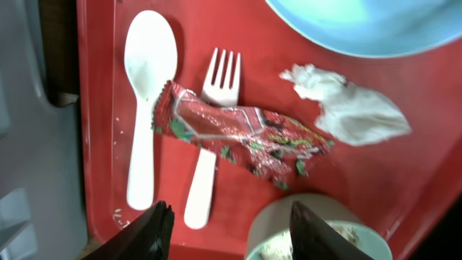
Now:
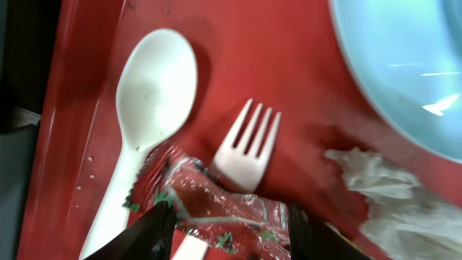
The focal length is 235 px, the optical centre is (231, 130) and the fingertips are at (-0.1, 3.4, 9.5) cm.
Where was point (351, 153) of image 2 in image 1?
[293, 69]
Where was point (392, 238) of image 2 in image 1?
[336, 124]
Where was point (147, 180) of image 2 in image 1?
[162, 111]
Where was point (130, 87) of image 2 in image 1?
[132, 57]
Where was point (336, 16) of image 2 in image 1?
out of view
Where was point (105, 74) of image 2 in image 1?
[113, 53]
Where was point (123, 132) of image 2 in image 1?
[135, 89]
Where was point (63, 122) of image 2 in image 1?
[93, 93]
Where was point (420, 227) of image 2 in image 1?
[351, 111]
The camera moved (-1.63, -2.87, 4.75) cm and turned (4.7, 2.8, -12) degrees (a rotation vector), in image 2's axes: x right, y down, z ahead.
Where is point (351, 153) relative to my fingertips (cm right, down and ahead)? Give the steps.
Same point in image 1: (293, 69)
Lens distortion: small
Corrected for the turn = (293, 69) rotated by (-4.7, -2.8, 12) degrees = (289, 102)
Disparity in x = 289 - 351 = -62 px
Pixels from centre = 289 - 231 = 58 px
Depth = (focal length * move right - pixels from centre * move ahead) / disparity = (235 * (-1.63) - 58 * 4.75) / (-62) = (-383.05 - 275.5) / (-62) = -658.55 / (-62) = 10.6 cm
Right of the camera = (x - centre x) * depth / focal length = (351 - 231) * 10.6 / 235 = 5.4 cm
Down from the camera = (y - centre y) * depth / focal length = (153 - 130) * 10.6 / 235 = 1.0 cm
From the fingertips = (right, down, depth) - fingertips = (5.4, 1.0, 10.6) - (-0.1, 3.4, 9.5) = (5.5, -2.4, 1.1) cm
Is that point where the fingertips would close? no
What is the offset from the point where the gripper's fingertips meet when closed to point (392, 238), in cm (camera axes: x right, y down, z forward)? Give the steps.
Same point in image 1: (336, 124)
Lens distortion: small
Corrected for the turn = (336, 124) rotated by (-4.7, -2.8, 12) degrees = (320, 164)
Disparity in y = 164 - 238 = -74 px
Pixels from centre = 164 - 130 = 34 px
Depth = (focal length * move down - pixels from centre * move ahead) / disparity = (235 * (-2.87) - 34 * 4.75) / (-74) = (-674.45 - 161.5) / (-74) = -835.95 / (-74) = 11.3 cm
Right of the camera = (x - centre x) * depth / focal length = (392 - 231) * 11.3 / 235 = 7.7 cm
Down from the camera = (y - centre y) * depth / focal length = (238 - 130) * 11.3 / 235 = 5.2 cm
From the fingertips = (right, down, depth) - fingertips = (7.7, 5.2, 11.3) - (-0.1, 3.4, 9.5) = (7.8, 1.8, 1.8) cm
Is that point where the fingertips would close? no
